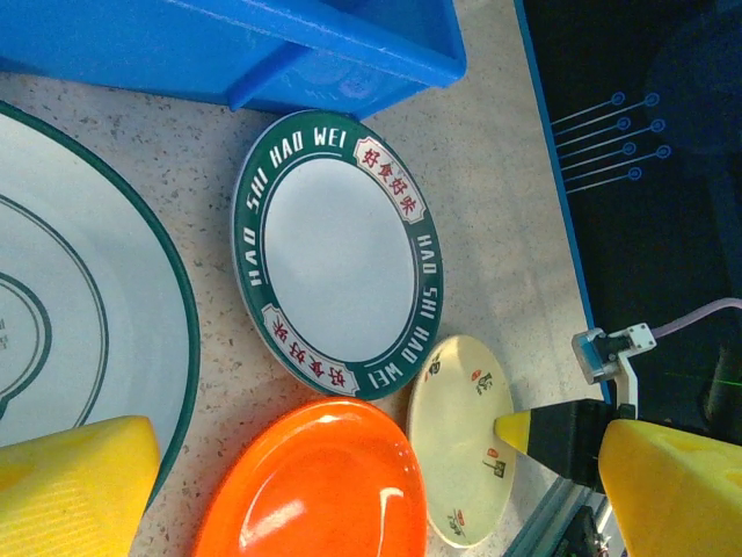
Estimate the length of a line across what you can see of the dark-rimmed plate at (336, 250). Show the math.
Actual size ~ 17.4 cm
Edges: (303, 111), (369, 398)
Apparent size = sqrt((369 - 303)**2 + (398 - 111)**2) = 294 px
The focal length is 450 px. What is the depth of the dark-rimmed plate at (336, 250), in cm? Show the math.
Depth = focal length * actual size / apparent size = 450 * 17.4 / 294 = 26.6 cm
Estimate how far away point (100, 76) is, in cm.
19.0
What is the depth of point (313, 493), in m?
0.243
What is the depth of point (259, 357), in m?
0.238
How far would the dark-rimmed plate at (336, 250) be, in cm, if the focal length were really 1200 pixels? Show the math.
Depth = focal length * actual size / apparent size = 1200 * 17.4 / 294 = 71.0 cm
